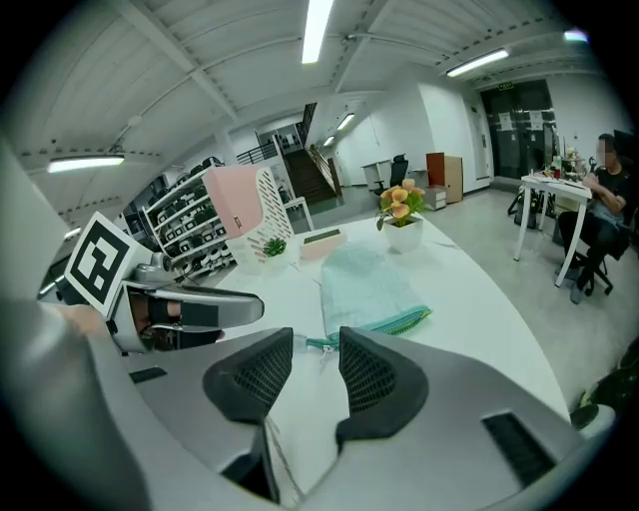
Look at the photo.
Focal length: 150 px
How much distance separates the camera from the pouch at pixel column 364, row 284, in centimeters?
I'd estimate 23.4 cm.
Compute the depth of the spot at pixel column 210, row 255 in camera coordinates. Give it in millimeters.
Roughly 2772 mm from the viewpoint.
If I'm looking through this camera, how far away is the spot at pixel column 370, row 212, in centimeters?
Roughly 304.1 cm from the viewpoint.
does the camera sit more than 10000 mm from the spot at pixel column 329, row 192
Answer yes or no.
no
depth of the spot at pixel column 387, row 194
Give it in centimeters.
Its depth is about 29.6 cm.
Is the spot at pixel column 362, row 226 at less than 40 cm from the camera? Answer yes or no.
no
